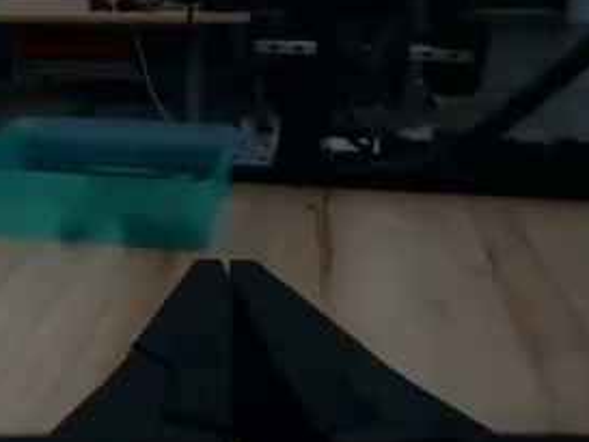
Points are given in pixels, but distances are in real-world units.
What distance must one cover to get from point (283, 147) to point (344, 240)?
185mm

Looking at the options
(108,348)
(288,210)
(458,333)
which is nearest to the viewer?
(108,348)

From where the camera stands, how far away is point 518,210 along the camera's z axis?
75.4 cm

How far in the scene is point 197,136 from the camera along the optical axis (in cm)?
76.2

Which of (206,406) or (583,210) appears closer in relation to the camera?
(206,406)

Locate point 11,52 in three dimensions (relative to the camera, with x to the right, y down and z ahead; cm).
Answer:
(-166.8, -99.5, 388.0)

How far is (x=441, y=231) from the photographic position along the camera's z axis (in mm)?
697

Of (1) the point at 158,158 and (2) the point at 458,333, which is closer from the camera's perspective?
(2) the point at 458,333

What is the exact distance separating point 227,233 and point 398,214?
0.176 meters

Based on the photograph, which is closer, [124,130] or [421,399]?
[421,399]

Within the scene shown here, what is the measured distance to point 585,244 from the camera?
682 millimetres

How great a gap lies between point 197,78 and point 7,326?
2.677 meters

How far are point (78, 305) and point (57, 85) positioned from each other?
3.859m

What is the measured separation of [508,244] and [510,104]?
0.179 m

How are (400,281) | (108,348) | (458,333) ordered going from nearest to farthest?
1. (108,348)
2. (458,333)
3. (400,281)

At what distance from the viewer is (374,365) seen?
0.075m

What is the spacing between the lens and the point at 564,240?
690 millimetres

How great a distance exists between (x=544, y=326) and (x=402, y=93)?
7.92 inches

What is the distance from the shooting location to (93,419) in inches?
2.36

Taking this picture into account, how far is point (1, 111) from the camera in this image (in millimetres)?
3548

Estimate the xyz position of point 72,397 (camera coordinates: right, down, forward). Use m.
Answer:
(-0.139, 0.111, 0.428)

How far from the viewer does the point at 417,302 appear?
0.566 meters

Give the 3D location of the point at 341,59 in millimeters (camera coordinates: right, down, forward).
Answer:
(35, -127, 555)
